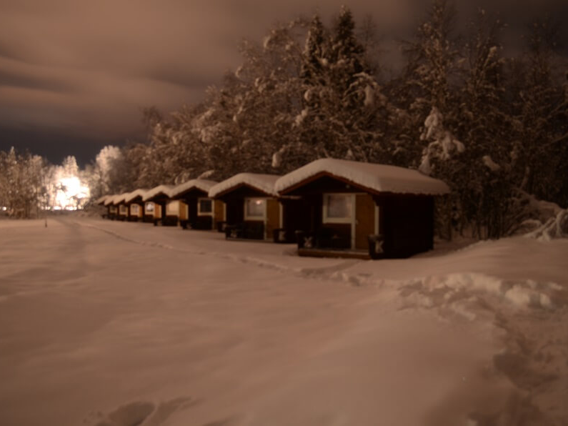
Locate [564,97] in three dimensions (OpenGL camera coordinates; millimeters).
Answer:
(15989, 6591, -24236)

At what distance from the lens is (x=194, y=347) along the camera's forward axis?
5.64 m

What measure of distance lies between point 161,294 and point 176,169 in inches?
1376

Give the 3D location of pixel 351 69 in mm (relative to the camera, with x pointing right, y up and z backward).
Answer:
(4163, 8890, -26141)

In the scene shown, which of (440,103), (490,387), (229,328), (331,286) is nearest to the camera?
(490,387)

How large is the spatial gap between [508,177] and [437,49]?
301 inches

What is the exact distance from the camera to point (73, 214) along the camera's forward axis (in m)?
79.0

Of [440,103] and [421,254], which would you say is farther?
[440,103]

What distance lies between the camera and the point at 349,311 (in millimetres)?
7259

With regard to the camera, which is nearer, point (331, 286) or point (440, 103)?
point (331, 286)

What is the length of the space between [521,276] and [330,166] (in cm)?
833

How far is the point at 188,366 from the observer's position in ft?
16.6

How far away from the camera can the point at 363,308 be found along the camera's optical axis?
7330 mm

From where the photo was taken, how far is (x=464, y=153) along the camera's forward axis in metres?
21.2

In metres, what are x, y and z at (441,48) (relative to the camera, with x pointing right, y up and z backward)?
(7.69, 8.03, -20.69)

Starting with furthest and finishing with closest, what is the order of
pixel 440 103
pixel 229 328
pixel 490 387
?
pixel 440 103
pixel 229 328
pixel 490 387

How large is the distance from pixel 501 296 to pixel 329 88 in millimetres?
20610

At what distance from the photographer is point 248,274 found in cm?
1085

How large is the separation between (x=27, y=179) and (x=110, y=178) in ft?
54.1

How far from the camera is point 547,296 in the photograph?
19.9 feet

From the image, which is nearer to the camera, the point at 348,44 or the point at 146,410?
the point at 146,410

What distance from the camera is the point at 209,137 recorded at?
1273 inches

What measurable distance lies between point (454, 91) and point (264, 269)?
16.8 metres
